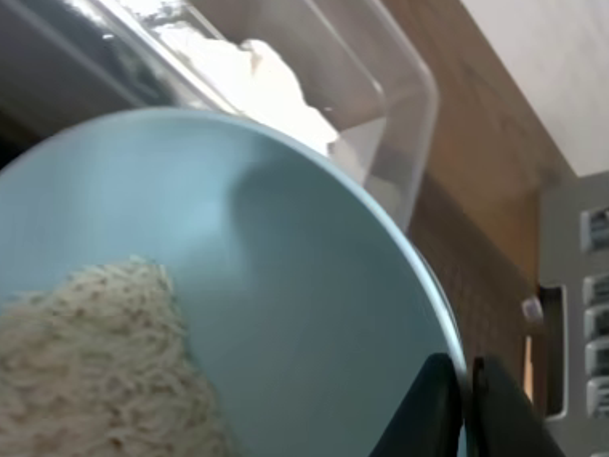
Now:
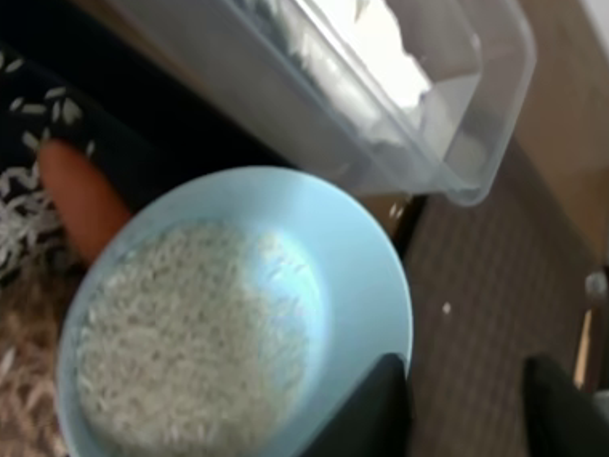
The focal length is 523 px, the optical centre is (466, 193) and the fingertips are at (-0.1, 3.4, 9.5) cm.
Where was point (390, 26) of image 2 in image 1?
[289, 80]
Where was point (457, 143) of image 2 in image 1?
[370, 186]
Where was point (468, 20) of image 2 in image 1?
[366, 65]
